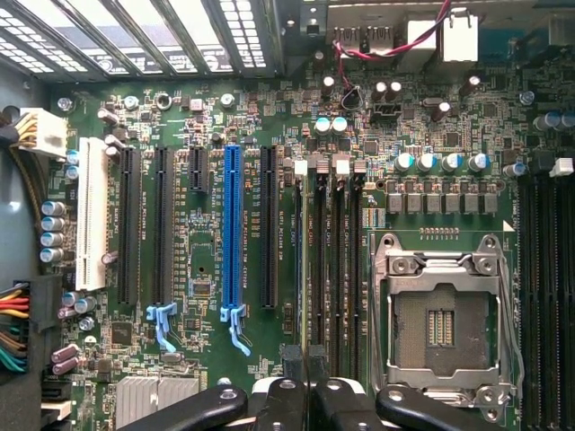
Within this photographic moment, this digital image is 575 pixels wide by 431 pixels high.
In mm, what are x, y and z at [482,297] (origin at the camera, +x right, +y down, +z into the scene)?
(108, 43, 195)

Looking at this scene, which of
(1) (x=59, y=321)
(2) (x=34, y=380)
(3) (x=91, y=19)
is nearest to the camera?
(3) (x=91, y=19)

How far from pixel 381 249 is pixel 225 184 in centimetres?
9.6

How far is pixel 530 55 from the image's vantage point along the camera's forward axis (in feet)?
0.64

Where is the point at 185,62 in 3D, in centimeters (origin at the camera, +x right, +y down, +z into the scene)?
(-5.7, -8.8, 19.7)

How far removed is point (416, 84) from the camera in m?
0.20

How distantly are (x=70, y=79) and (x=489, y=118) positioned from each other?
249 millimetres

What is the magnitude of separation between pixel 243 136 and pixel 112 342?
0.14 metres

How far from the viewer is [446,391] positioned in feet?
0.63

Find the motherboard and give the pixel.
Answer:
[207, 135]

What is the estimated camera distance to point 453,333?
19.5 centimetres

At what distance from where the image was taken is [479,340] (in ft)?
0.64

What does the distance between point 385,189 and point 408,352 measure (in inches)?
3.62

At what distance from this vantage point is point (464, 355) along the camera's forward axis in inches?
7.65

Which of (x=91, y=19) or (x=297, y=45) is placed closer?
(x=91, y=19)

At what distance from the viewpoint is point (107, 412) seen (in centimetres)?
20.7

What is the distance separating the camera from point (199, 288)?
207 millimetres
